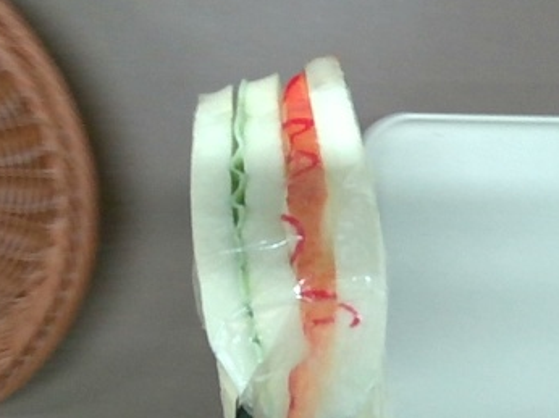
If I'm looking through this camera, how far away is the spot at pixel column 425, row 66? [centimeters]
37.8

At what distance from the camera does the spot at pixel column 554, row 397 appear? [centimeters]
41.2

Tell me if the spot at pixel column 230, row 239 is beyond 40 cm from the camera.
No

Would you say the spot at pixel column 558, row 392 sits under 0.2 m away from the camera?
No

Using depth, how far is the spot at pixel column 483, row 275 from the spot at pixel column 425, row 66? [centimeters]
13.9

